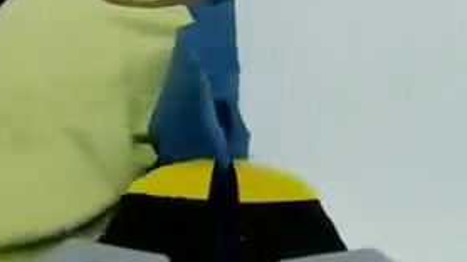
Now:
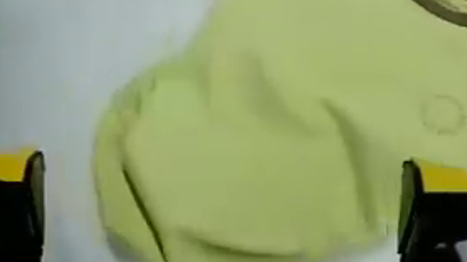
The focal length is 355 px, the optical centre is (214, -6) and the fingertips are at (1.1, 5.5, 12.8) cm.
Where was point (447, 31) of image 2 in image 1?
[143, 15]
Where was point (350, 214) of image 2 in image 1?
[91, 184]
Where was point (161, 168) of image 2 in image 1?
out of view
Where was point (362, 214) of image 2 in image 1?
[101, 181]
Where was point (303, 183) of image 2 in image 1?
[45, 174]
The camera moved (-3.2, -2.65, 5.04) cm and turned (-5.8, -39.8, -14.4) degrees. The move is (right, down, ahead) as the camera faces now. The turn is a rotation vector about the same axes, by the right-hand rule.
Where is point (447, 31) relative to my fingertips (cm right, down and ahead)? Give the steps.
Match in image 1: (143, 15)
Lens distortion: too large to triangulate
Depth by eye: about 24.6 cm
Right of the camera: about 19.1 cm
Down from the camera: about 3.0 cm
Offset = (right, down, depth) - fingertips = (19.1, 3.0, 24.6) - (1.1, 5.5, 12.8) = (18.0, -2.5, 11.8) cm
Between the fingers? no
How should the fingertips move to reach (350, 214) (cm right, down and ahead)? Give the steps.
Match in image 1: (91, 184)
Lens distortion: too large to triangulate
Depth by eye: about 15.8 cm
Right of the camera: about 7.4 cm
Down from the camera: about 12.1 cm
Offset = (right, down, depth) - fingertips = (7.4, 12.1, 15.8) - (1.1, 5.5, 12.8) = (6.3, 6.6, 3.0) cm
Between the fingers? no
